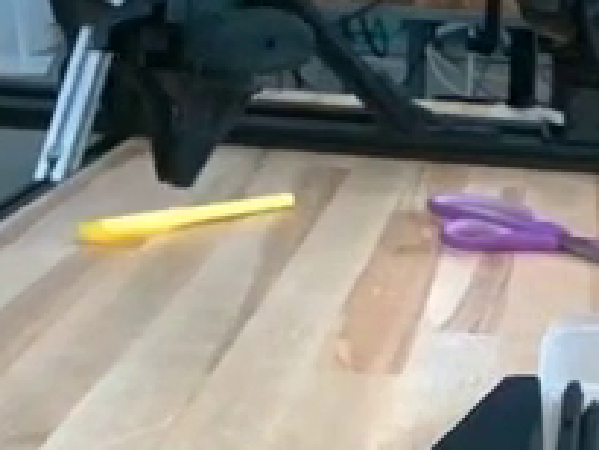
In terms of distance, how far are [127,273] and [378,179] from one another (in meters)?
0.224

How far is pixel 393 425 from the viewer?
416mm

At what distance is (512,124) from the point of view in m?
0.777

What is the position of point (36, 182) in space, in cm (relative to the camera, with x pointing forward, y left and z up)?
(75.0, 18.1, 2.9)

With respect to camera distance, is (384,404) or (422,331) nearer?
(384,404)

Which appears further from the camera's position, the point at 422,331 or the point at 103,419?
the point at 422,331

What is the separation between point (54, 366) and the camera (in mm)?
484

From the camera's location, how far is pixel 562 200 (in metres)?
0.677

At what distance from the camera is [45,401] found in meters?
0.456

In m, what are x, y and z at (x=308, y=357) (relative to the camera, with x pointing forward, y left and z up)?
(0.478, -0.006, -0.066)

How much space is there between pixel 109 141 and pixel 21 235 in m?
0.201

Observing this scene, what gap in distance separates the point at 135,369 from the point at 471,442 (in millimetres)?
409

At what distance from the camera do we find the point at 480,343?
1.581ft

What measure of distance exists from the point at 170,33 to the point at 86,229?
13.2 cm

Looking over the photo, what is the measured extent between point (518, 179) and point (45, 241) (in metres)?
0.334

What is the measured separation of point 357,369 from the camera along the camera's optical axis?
1.526 feet

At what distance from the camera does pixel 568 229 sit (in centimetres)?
59.9

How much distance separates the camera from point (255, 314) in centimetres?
52.7

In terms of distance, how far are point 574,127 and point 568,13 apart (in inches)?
3.94

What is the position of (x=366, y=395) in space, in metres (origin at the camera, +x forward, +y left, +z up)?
(0.441, -0.032, -0.079)
